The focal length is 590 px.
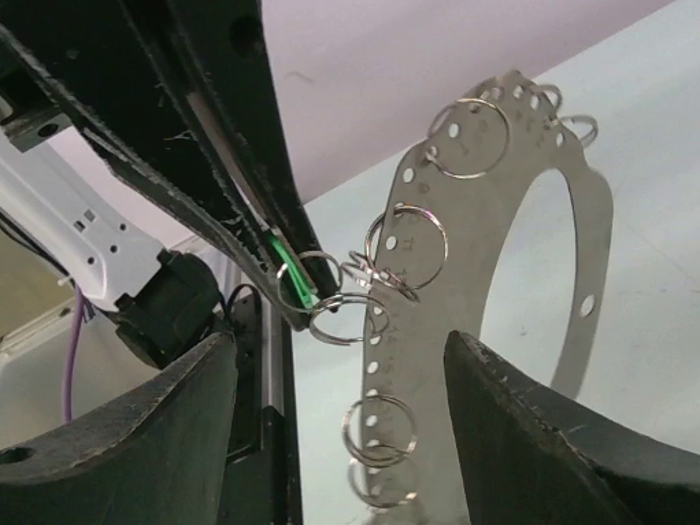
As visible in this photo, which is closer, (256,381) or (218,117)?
(218,117)

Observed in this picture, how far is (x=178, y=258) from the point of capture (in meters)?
0.48

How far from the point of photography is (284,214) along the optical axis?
0.14 metres

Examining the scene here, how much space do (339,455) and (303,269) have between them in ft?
1.05

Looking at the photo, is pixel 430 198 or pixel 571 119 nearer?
pixel 430 198

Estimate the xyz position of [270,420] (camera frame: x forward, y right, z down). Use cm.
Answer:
(49.5, -6.7, 13.3)

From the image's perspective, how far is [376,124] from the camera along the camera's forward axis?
0.76m

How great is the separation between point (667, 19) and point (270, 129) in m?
0.64

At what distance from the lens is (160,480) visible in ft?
0.28

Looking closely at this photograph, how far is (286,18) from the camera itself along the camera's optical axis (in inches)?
26.54

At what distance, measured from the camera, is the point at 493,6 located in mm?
691

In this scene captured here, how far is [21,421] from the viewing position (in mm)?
722

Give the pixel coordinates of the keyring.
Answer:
(504, 136)

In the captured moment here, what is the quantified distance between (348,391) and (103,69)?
1.317 ft

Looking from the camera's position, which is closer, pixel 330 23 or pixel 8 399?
pixel 330 23

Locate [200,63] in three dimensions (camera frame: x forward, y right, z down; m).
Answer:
(0.119, -0.030, -0.040)

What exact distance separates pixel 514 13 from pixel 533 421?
27.93 inches

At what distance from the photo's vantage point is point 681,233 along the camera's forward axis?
0.42 meters
